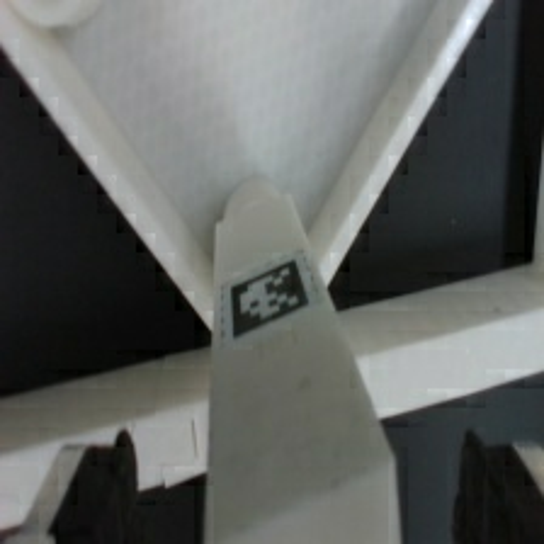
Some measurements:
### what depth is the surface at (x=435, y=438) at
226 mm

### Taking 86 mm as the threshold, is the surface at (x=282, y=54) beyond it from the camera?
Yep

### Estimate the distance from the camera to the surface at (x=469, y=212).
201 mm

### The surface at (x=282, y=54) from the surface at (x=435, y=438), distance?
153 mm

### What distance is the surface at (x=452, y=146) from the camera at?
193 mm

